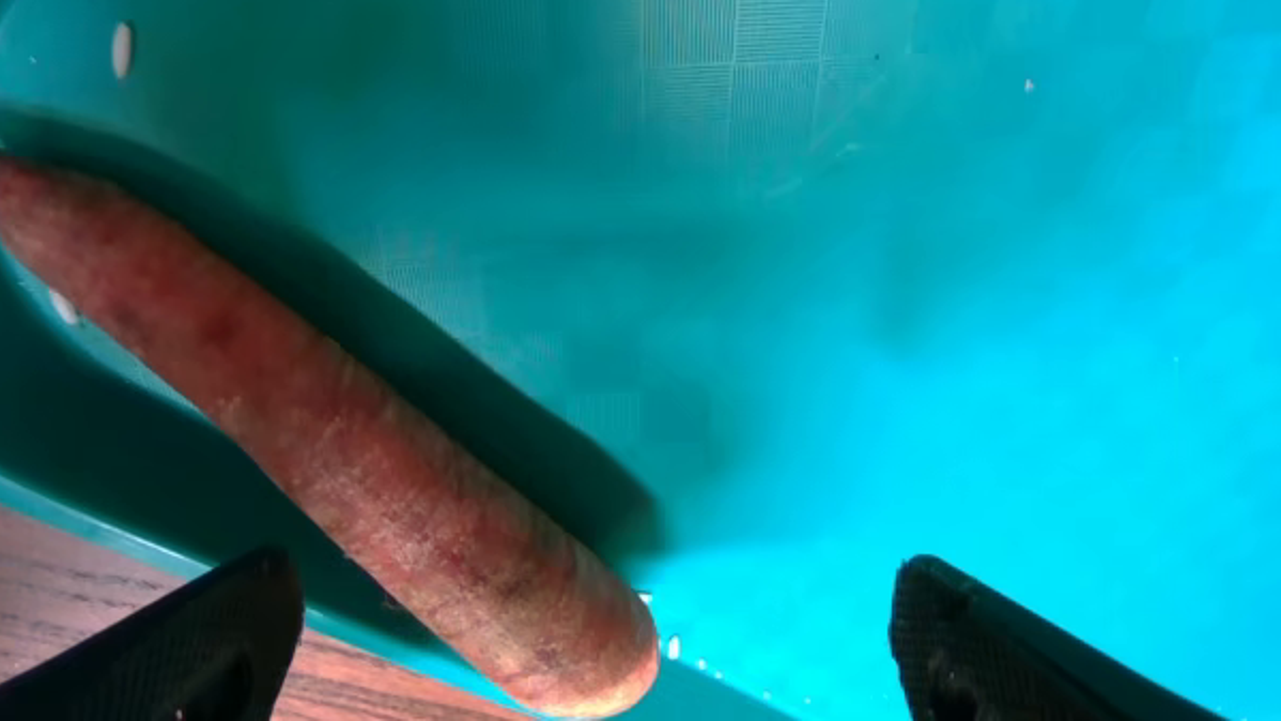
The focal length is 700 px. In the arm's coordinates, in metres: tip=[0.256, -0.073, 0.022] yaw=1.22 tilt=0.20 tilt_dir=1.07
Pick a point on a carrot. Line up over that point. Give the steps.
Carrot: at (471, 557)
Spot straight below the gripper: (559, 446)
Gap right in the image ≈ -0.016 m
Gap up in the image ≈ 0.000 m
Image right, in the arm's axes = (cos(yaw), sin(yaw)) = (cos(1.22), sin(1.22)) = (0.344, 0.939)
Image up, in the arm's axes = (-sin(yaw), cos(yaw)) = (-0.939, 0.344)
Move = gap right × image right + gap up × image up = -0.016 × (0.344, 0.939) + 0.000 × (-0.939, 0.344) = (-0.006, -0.015) m
Goal = tip + move = (0.256, -0.073) + (-0.006, -0.015) = (0.250, -0.088) m
Distance to move = √((-0.006)² + (-0.015)²) = 0.016 m
Lined up already (within 0.02 m)? 0.016 < 0.02, so yes
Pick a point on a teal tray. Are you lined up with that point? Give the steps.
Teal tray: at (783, 227)
Spot straight below the gripper: (559, 446)
Gap right in the image ≈ 0.036 m
Gap up in the image ≈ 0.039 m
Image right, in the arm's axes = (cos(yaw), sin(yaw)) = (cos(1.22), sin(1.22)) = (0.344, 0.939)
Image up, in the arm's axes = (-sin(yaw), cos(yaw)) = (-0.939, 0.344)
Move = gap right × image right + gap up × image up = 0.036 × (0.344, 0.939) + 0.039 × (-0.939, 0.344) = (-0.024, 0.047) m
Goal = tip + move = (0.256, -0.073) + (-0.024, 0.047) = (0.232, -0.026) m
Distance to move = √((-0.024)² + 0.047²) = 0.053 m
Lined up (within 0.02 m)? 0.053 ≥ 0.02, so no
